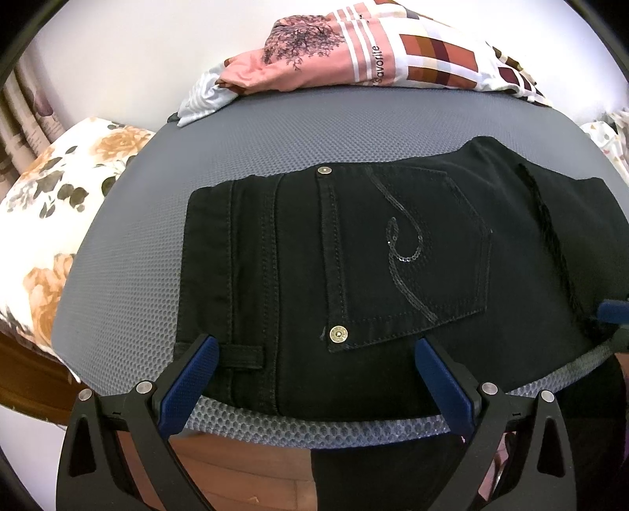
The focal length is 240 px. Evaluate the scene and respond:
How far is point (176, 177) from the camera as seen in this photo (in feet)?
0.96

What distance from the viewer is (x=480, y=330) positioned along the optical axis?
11.8 centimetres

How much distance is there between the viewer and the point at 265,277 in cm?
14.1

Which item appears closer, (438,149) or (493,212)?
(493,212)

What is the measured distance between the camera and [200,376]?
0.281 ft

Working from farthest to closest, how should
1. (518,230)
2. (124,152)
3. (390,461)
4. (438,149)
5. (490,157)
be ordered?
(124,152), (438,149), (490,157), (518,230), (390,461)

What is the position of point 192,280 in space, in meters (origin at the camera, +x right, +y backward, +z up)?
(-0.078, -0.139, -0.009)

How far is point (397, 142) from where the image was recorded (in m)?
0.25

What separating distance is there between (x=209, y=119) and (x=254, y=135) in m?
0.19

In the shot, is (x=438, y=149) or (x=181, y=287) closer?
(x=181, y=287)

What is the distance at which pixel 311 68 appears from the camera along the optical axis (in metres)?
0.32

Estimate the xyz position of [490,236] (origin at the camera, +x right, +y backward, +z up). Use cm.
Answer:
(12.9, -14.3, 2.2)

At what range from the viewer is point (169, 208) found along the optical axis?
25.3 centimetres

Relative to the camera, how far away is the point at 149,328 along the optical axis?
0.17 metres

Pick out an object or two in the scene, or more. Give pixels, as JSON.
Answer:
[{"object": "floral cushion", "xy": [58, 220]}, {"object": "grey mesh-covered table", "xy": [236, 149]}]

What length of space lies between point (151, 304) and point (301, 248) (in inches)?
6.24

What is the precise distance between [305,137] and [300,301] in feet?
0.76

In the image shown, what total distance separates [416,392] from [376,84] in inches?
18.48
